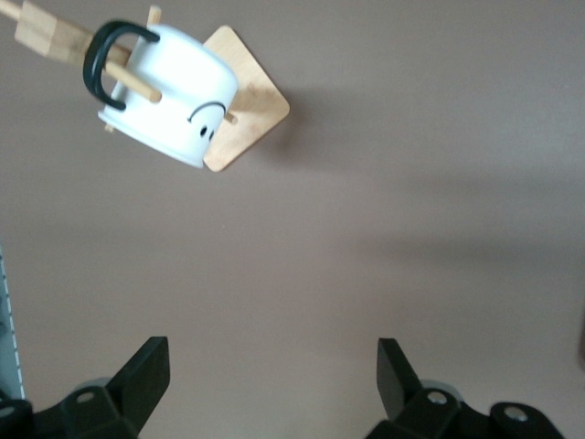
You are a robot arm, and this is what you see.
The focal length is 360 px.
[request] Move the end effector until it points at the cup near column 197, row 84 — how far in each direction, sideways and vertical? Reply in plain English.
[reply] Translate 6.7 centimeters to the left and 16.1 centimeters up.
[request] In the wrist cam, what up/down offset separates the end effector's pointing axis from the black loop handle? Reply in plain English.
[reply] 18.2 centimeters up in the tool frame.
[request] teleop check: sideways distance from claw to the black loop handle? Reply in plain English.
[reply] About 11.8 centimeters to the left, I think.
[request] Estimate how far from the lens the black loop handle is. Reply in plain English.
[reply] Roughly 23.9 centimeters from the viewpoint.
[request] how far forward along the approach axis is the cup relative to the finger tips
Reply in plain English.
[reply] Approximately 12.8 centimeters.
